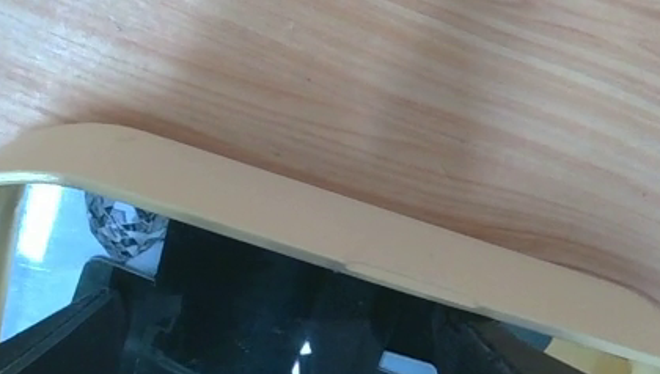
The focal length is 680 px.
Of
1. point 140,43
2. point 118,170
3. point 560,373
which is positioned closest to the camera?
point 560,373

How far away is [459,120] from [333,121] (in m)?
0.03

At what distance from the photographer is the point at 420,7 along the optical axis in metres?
0.15

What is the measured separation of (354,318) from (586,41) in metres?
0.08

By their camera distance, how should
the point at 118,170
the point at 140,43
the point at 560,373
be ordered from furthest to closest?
1. the point at 140,43
2. the point at 118,170
3. the point at 560,373

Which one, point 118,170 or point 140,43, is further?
point 140,43

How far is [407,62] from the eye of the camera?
150 millimetres

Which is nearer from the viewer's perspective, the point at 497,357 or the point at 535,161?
the point at 497,357

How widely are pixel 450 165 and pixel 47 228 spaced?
0.308 feet

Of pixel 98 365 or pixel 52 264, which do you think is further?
pixel 52 264

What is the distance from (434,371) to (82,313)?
85 mm

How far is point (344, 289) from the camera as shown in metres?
0.15

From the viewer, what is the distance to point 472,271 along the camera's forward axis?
140 millimetres

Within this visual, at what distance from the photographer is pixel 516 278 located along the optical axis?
0.15 m

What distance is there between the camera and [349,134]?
6.12 inches

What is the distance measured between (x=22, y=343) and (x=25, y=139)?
49mm

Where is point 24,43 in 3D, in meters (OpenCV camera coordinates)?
(-0.067, -0.031, 0.145)

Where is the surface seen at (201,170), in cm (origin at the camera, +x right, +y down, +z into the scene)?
(-2.6, -0.3, 13.9)

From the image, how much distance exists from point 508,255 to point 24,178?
10.7 centimetres

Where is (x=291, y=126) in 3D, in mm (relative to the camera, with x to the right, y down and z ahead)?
(-9, -14, 154)

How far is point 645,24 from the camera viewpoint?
15.0 centimetres

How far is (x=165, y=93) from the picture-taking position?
150mm

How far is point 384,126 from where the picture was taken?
155 mm
